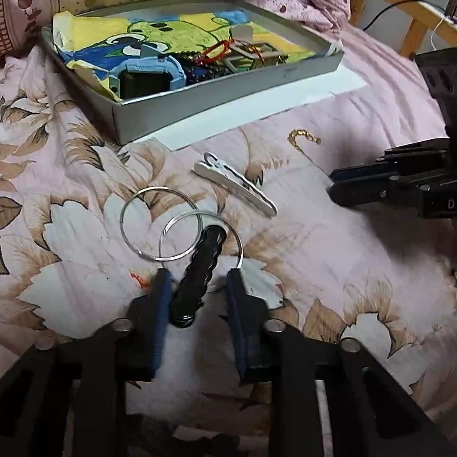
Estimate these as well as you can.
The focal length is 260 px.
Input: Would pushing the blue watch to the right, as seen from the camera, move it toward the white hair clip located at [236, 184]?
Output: Yes.
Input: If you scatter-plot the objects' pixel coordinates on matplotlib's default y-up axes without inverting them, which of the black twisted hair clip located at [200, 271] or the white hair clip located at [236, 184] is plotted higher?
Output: The black twisted hair clip.
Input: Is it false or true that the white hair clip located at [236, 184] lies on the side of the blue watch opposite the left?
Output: True.
